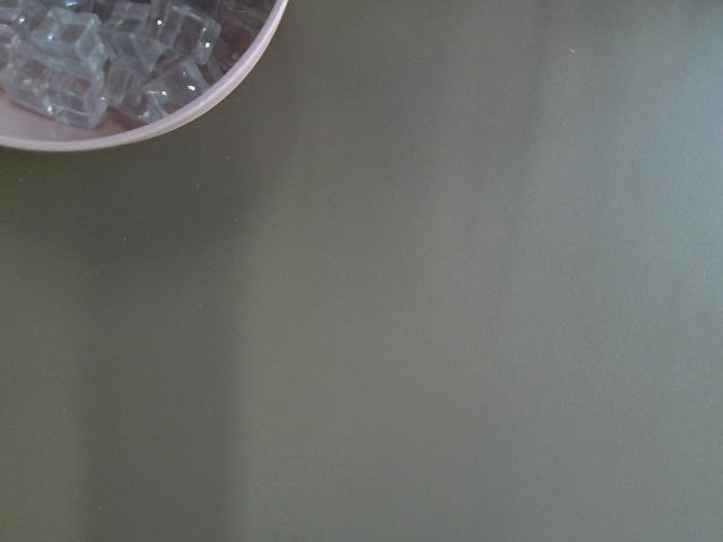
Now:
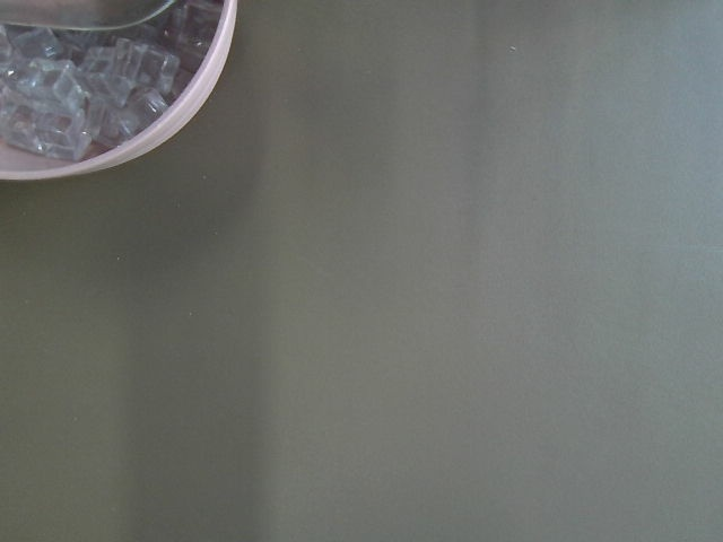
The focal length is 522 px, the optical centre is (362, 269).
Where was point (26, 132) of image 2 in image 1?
[36, 92]
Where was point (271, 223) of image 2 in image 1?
[297, 214]
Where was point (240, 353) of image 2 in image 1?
[251, 352]
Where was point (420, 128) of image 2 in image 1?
[466, 127]
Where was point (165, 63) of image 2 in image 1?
[204, 30]
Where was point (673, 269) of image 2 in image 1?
[708, 298]
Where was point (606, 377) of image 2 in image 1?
[628, 403]
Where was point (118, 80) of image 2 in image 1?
[148, 43]
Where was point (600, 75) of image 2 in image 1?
[658, 89]
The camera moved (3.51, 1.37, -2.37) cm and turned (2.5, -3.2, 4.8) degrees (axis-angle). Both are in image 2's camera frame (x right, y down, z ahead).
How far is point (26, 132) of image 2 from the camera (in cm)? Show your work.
In image 1: (36, 92)
Lens distortion: small
Without the rotation = (36, 92) rotated by (-2.5, 3.2, -4.8) degrees = (67, 148)
Parallax in x = 67 - 26 = 41 px
Pixels from centre = 67 - 362 = -295 px
Depth = (focal length * move right - pixels from centre * move ahead) / parallax = (522 * 3.51 - (-295) * (-2.37)) / 41 = (1832.22 - 699.15) / 41 = 1133.07 / 41 = 27.6 cm
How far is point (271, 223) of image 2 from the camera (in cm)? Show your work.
In image 1: (297, 214)
Lens distortion: small
Without the rotation = (297, 214) rotated by (-2.5, 3.2, -4.8) degrees = (323, 242)
Parallax in x = 323 - 271 = 52 px
Pixels from centre = 323 - 362 = -39 px
Depth = (focal length * move right - pixels from centre * move ahead) / parallax = (522 * 3.51 - (-39) * (-2.37)) / 52 = (1832.22 - 92.43) / 52 = 1739.79 / 52 = 33.5 cm
